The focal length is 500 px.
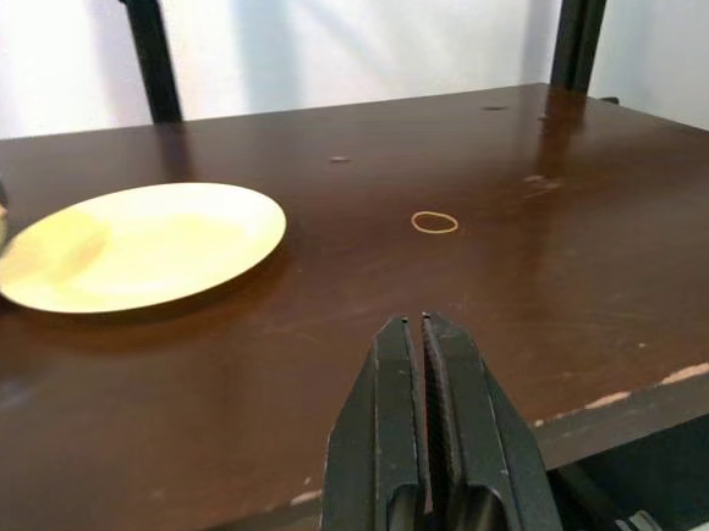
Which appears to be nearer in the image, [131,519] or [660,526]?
[131,519]

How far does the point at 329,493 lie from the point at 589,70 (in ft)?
3.489

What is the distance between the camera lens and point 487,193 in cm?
45.6

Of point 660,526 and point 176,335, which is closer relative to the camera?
point 176,335

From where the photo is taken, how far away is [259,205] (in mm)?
400

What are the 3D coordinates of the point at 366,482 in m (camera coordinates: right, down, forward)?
(0.002, 0.029, 0.065)

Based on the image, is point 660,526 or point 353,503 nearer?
point 353,503

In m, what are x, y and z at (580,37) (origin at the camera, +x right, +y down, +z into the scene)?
(0.419, -0.425, 0.914)

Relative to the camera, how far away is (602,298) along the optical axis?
30.6cm

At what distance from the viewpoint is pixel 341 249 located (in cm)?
36.9

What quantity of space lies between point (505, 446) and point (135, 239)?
1.192 ft

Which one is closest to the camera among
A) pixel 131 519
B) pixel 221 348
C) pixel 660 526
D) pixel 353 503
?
pixel 353 503

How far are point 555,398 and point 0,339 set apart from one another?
0.306m

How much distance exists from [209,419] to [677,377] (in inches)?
9.07

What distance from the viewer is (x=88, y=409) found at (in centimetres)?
24.1

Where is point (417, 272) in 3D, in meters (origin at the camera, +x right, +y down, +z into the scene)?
(0.043, 0.005, 0.339)

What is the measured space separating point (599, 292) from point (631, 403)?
9.1 centimetres

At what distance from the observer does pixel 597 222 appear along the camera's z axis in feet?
1.291

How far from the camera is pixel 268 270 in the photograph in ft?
1.130

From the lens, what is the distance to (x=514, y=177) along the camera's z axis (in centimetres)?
48.7

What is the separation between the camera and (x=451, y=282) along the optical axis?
0.326 metres

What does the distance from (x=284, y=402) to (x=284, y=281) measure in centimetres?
10.9

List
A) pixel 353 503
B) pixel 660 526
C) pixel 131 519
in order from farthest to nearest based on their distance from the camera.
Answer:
pixel 660 526, pixel 131 519, pixel 353 503
